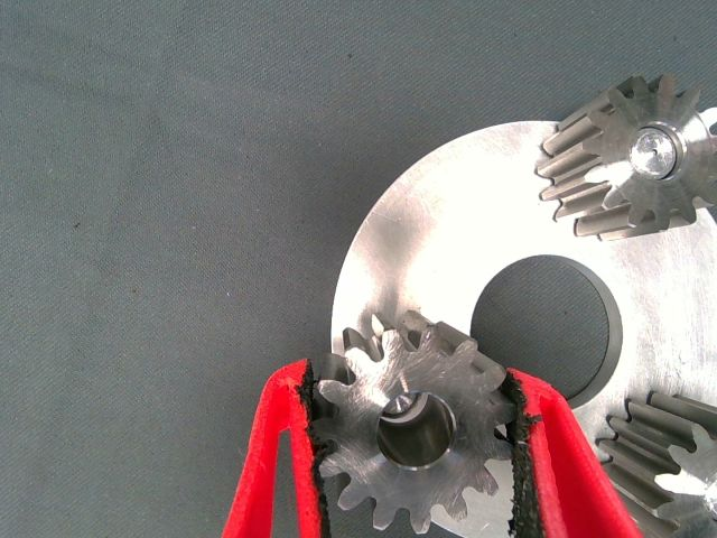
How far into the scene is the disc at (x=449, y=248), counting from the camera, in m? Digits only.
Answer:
0.136
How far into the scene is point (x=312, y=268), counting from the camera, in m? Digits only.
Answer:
0.139
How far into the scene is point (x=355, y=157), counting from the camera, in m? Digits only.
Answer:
0.141
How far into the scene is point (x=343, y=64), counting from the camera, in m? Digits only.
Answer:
0.142
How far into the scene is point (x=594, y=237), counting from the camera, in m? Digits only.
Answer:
0.137
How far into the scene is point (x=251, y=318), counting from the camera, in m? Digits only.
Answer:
0.137
